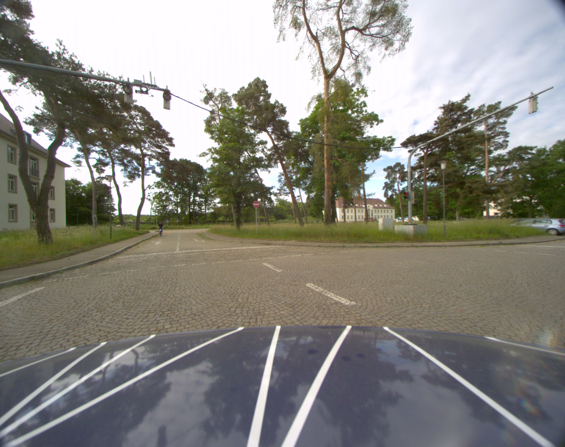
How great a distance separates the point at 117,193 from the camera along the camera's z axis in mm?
35479

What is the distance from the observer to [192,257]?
10.2 metres

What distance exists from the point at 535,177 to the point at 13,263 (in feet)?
325

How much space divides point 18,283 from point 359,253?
12.8 meters

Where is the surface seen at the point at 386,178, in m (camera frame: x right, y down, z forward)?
(36.79, -16.06, 74.37)

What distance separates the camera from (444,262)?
27.0 ft

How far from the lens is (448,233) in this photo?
14738mm

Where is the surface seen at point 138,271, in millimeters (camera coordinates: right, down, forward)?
(-5172, 1721, 7428)

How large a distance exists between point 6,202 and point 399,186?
8846 cm

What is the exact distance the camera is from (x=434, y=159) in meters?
25.5

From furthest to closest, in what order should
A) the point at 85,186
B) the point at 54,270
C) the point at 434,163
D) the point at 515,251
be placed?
1. the point at 85,186
2. the point at 434,163
3. the point at 515,251
4. the point at 54,270

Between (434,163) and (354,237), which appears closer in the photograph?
(354,237)

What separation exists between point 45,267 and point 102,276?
3495mm

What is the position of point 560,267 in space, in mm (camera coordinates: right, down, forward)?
(9316, 1453, 7179)

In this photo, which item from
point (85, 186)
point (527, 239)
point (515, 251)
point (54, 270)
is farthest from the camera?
point (85, 186)

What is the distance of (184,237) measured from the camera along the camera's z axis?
958 inches

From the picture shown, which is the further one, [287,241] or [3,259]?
[287,241]

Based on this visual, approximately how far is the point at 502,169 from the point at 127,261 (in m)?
79.0

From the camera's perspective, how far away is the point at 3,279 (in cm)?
655

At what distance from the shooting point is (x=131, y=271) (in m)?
7.54

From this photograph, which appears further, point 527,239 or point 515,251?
point 527,239

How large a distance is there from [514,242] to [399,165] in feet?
221

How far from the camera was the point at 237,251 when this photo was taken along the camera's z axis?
1215 cm
